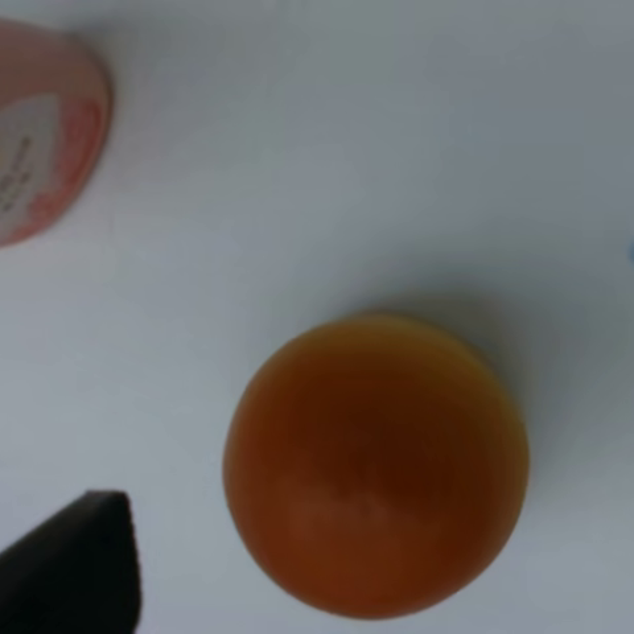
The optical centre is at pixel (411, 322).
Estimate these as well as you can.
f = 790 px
(1) Describe the pink bottle's position with the gripper's fingertips as the reference point: three values x, y, z in meters, camera axes x right, y down, z forward.
Solution: (-0.084, -0.082, 0.055)
